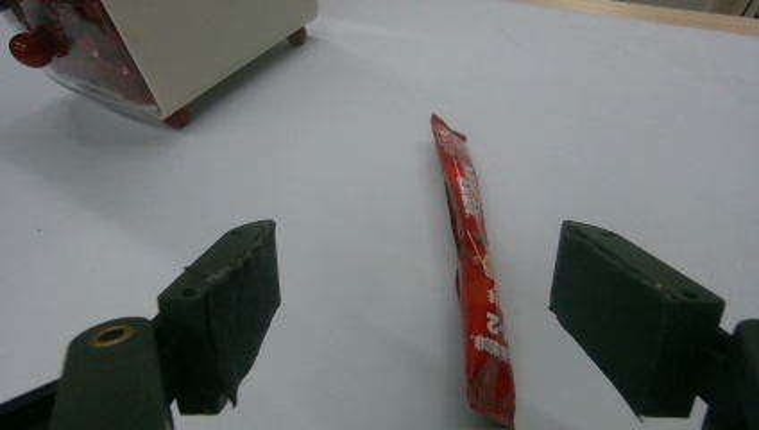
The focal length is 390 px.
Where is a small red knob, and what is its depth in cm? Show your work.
Location: (29, 45)
Edges: (31, 34), (31, 67)
Size in the image = 67 - 34 = 33 px
Physical size: about 1.7 cm
Distance = focal length * physical size / size in the image = 390 * 1.7 / 33 = 20.1 cm
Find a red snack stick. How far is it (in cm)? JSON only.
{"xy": [486, 344], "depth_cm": 12.5}
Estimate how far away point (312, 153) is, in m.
0.23
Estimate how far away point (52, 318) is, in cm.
16.4
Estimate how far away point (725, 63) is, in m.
0.27
